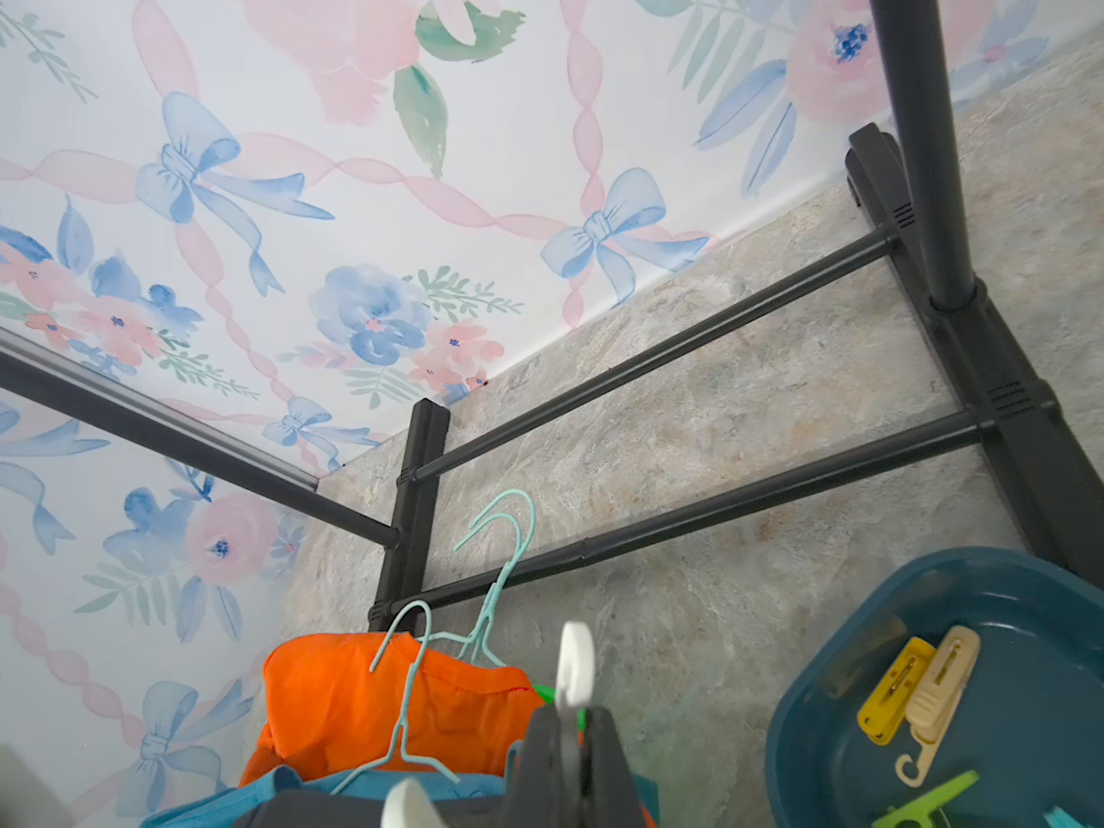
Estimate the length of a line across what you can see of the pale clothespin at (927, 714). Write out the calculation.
Real size ≈ 8.0 cm
Edges: (899, 778), (967, 627)
Size in the image = sqrt((967 - 899)^2 + (778 - 627)^2) = 166 px
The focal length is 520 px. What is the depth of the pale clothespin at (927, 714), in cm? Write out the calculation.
Distance from the camera = focal length * real size / size in the image = 520 * 8.0 / 166 = 25.1 cm
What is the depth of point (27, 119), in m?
0.472
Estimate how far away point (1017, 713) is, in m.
0.251
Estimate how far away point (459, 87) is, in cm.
45.1
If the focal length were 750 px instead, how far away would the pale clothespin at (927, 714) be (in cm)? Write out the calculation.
Distance from the camera = focal length * real size / size in the image = 750 * 8.0 / 166 = 36.1 cm
